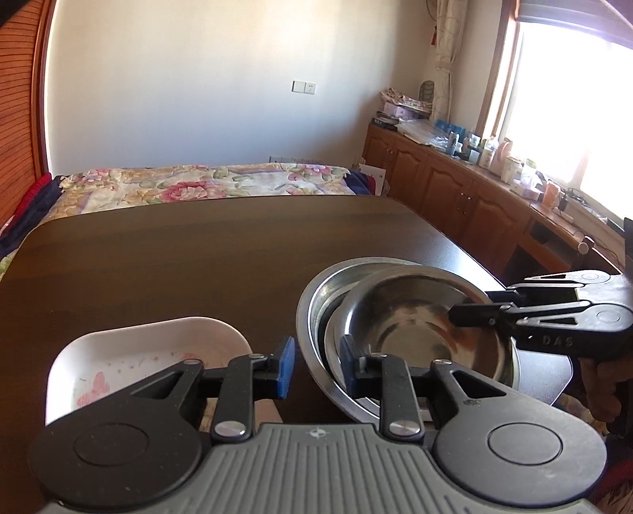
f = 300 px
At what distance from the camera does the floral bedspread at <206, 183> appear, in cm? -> Approximately 115.2 centimetres.
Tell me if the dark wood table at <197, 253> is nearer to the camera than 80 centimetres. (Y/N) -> Y.
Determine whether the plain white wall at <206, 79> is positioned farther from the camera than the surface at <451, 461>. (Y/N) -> Y.
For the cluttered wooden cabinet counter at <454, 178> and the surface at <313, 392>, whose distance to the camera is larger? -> The cluttered wooden cabinet counter at <454, 178>.
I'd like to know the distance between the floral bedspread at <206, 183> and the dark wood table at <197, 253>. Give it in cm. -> Approximately 97.0 centimetres.
